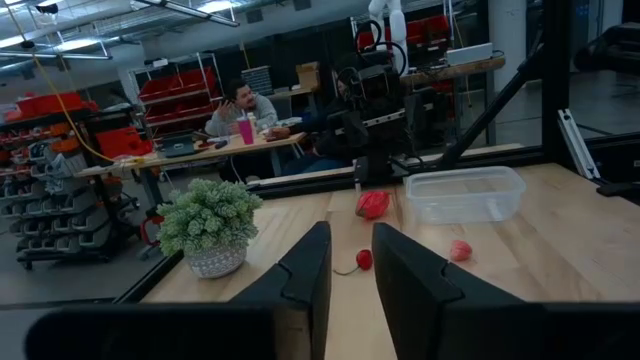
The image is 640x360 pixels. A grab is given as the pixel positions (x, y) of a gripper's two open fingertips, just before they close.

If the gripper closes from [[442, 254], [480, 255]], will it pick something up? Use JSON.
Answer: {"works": true}

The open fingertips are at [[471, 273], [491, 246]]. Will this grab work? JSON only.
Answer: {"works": false, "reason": "misses"}

